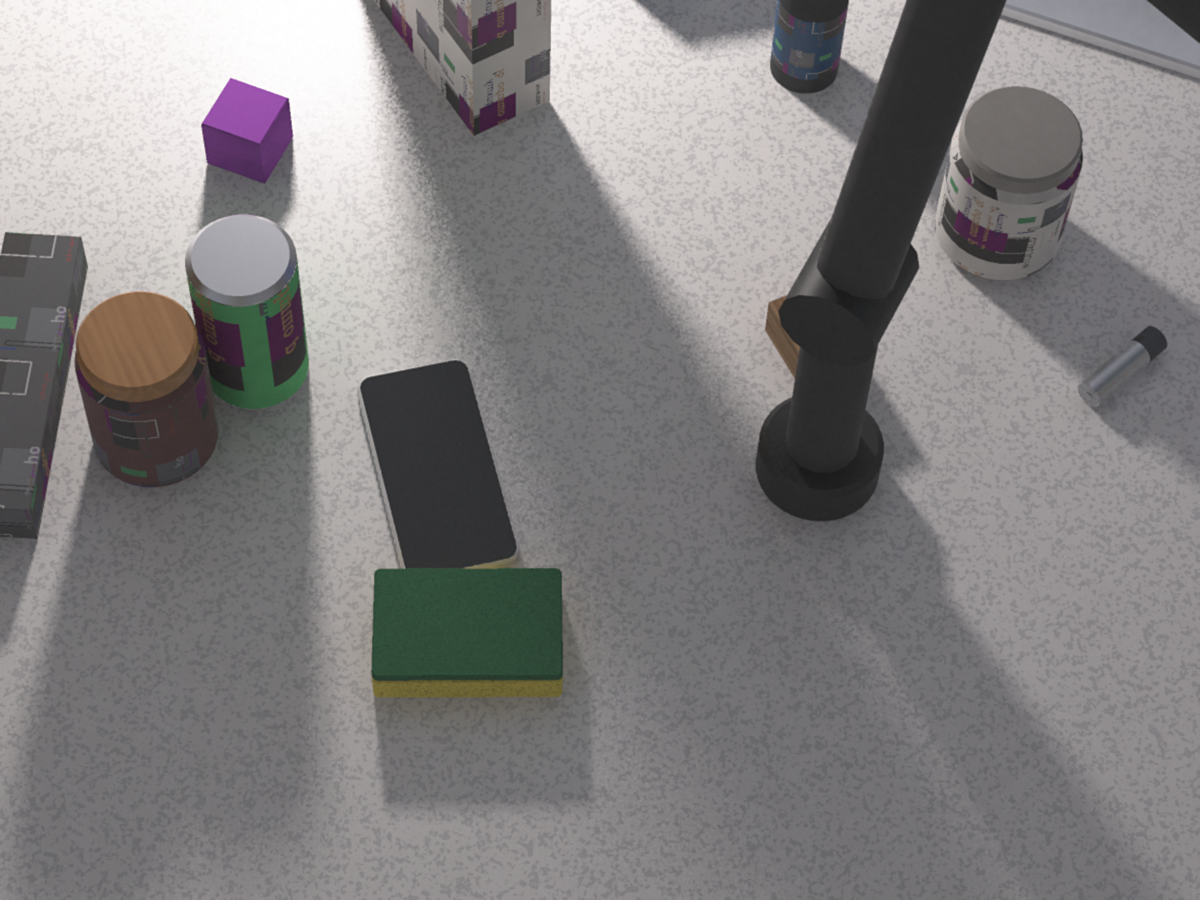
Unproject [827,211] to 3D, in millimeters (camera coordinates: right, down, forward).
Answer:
(149, -156, 1829)

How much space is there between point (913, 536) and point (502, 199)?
0.357m

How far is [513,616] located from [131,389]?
0.258 meters

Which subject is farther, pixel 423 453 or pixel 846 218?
pixel 423 453

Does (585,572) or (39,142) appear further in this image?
(39,142)

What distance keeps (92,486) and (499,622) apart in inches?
10.77

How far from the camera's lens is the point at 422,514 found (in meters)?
1.692

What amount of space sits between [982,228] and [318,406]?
431 mm

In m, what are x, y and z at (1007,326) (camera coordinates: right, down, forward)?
(0.260, -0.079, 1.785)

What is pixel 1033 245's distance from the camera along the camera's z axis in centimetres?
176.8

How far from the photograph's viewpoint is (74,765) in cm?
160.8

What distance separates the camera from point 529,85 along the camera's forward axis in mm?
1843

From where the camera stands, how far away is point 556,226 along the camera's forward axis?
1.817 metres

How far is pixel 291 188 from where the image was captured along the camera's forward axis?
1.827m

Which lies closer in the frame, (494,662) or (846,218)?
(846,218)

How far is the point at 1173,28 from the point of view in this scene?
1902 millimetres

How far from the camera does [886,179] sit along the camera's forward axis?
1.427 meters
